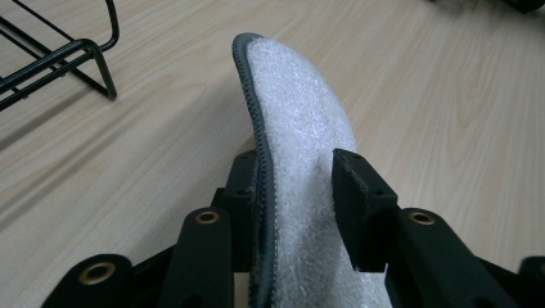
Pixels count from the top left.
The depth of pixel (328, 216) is 111 mm.
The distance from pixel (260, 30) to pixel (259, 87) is 117 mm.
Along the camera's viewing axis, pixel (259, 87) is 129 mm out.
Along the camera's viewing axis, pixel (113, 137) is 154 mm out.
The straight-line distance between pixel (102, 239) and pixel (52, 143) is 61 mm.
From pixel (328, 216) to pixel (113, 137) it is 123 mm.
